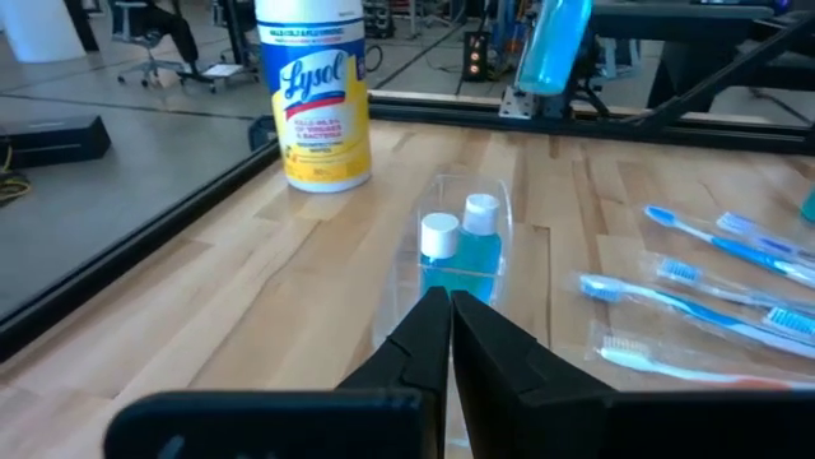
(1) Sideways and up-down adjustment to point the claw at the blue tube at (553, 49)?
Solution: 13.9 cm right, 9.1 cm up
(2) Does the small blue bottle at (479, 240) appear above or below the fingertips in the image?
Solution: above
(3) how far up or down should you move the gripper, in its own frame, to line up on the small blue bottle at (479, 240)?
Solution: 3.2 cm down
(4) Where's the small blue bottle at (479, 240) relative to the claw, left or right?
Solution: right
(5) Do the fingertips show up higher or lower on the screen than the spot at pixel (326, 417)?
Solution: higher
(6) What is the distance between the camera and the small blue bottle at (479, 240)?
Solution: approximately 24.4 cm
